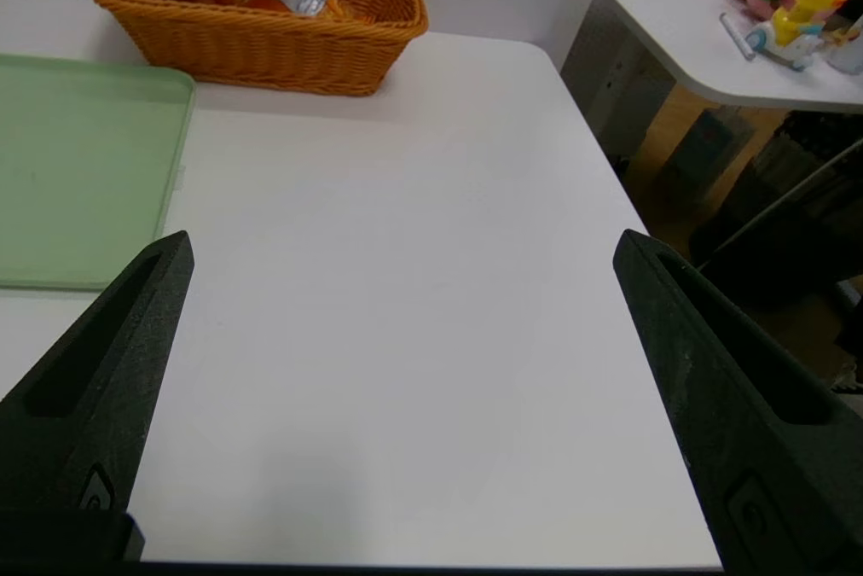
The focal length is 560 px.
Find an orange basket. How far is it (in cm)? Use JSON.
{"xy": [237, 45], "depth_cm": 49.0}
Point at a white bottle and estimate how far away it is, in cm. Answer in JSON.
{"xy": [851, 58], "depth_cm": 76.3}
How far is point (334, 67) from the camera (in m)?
0.517
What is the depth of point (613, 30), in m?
0.963
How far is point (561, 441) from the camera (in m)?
0.337
